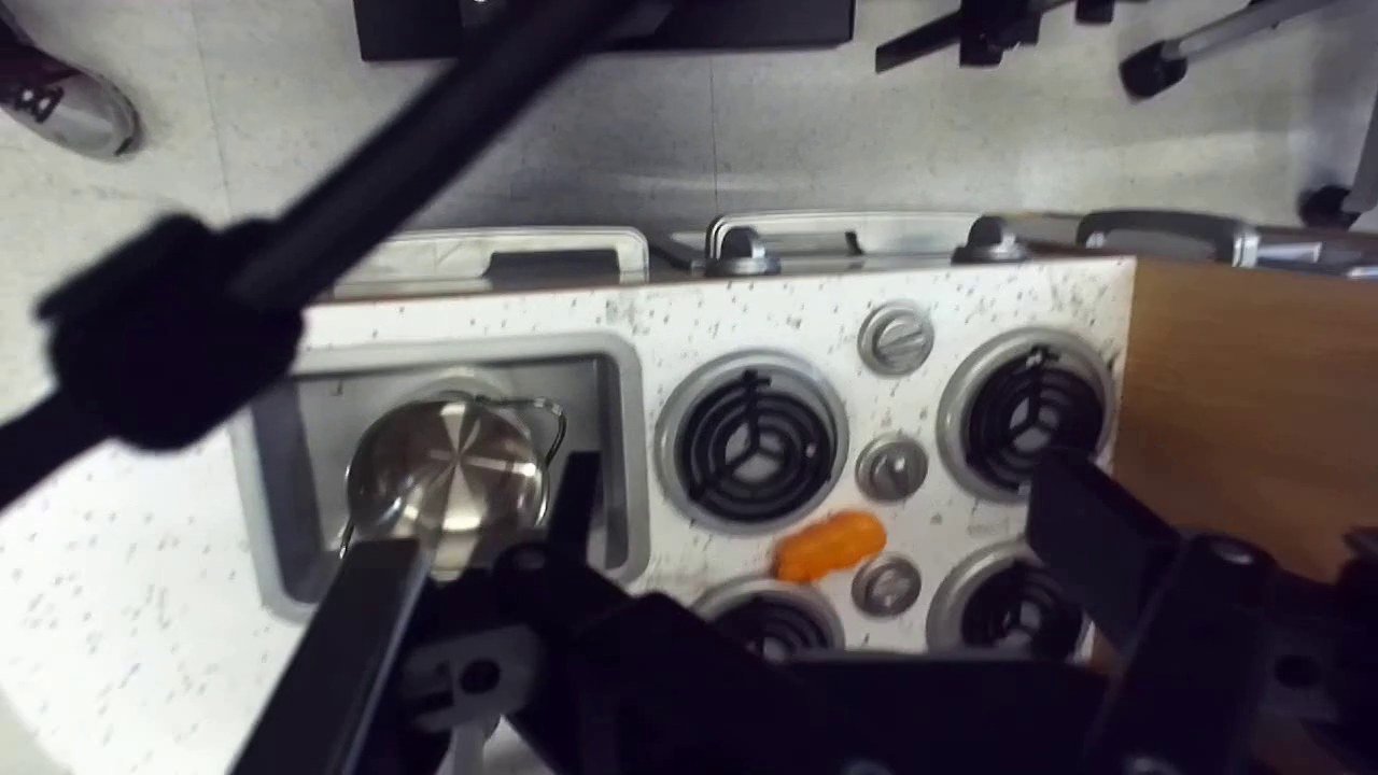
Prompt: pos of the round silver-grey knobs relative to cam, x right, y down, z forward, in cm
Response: (14.7, 14.5, 58.1)

